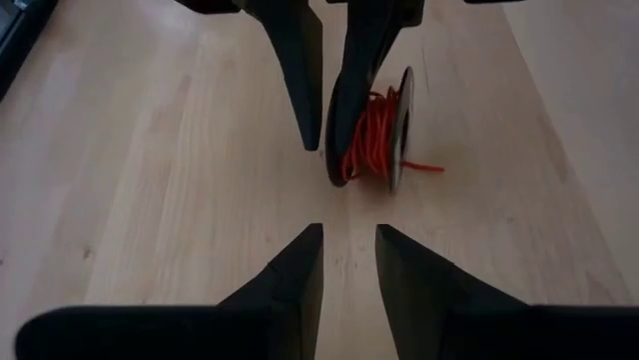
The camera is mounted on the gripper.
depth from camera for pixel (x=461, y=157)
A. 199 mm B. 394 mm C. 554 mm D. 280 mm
A.
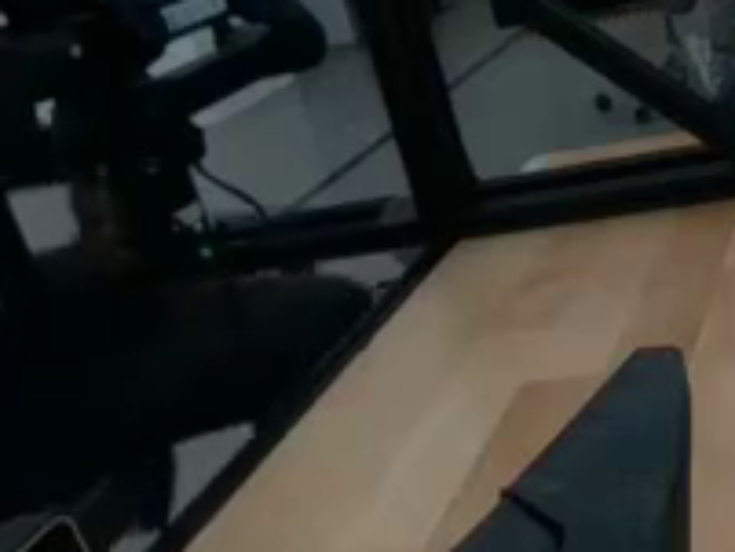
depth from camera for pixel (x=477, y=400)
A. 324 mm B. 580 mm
B.
